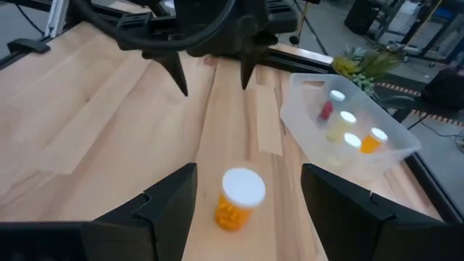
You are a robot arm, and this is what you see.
For the white cap located at (x=243, y=187), the width is 43 millimetres.
The depth at the white cap located at (x=243, y=187) is 232 millimetres.
